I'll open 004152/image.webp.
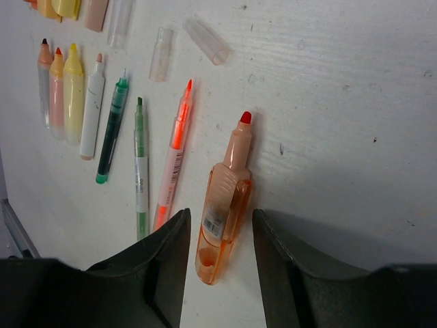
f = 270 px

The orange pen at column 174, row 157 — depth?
I'd say 18.0 centimetres.

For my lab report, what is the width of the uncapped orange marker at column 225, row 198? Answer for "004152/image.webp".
Roughly 2.4 centimetres.

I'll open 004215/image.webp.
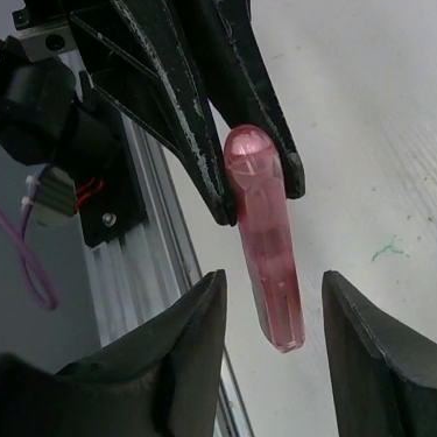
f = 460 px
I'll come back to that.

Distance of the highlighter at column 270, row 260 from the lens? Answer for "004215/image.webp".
I'd say 11.6 centimetres.

